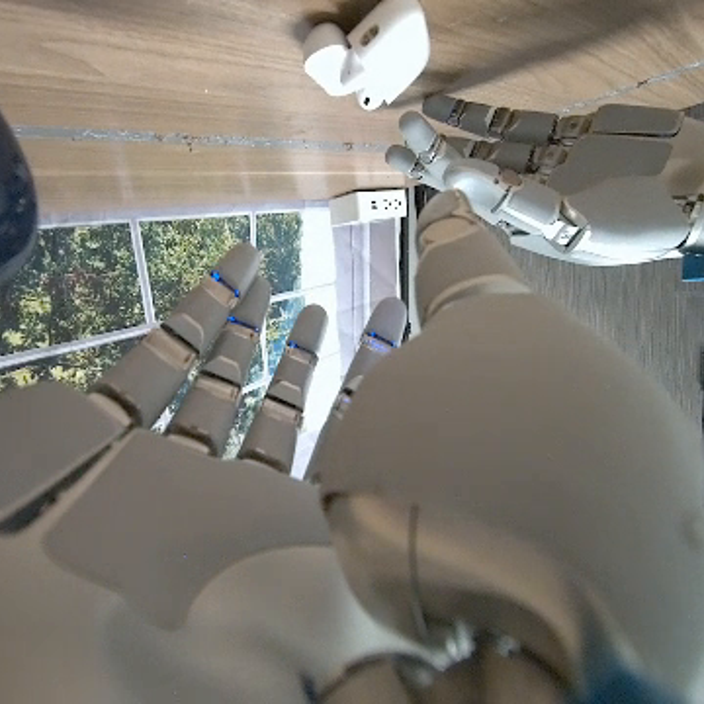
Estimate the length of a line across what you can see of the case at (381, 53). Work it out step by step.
Actual span: about 5.6 cm
Endpoints: (313, 79), (428, 36)
Apparent span = sqrt((428 - 313)^2 + (79 - 36)^2) = 123 px
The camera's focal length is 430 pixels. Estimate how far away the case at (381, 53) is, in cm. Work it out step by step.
Depth = focal length * actual span / apparent span = 430 * 5.6 / 123 = 19.6 cm
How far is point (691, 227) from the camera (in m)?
0.239
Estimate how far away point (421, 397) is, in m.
0.063
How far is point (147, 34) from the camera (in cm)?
18.8
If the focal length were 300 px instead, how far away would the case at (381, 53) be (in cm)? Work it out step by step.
Depth = focal length * actual span / apparent span = 300 * 5.6 / 123 = 13.7 cm
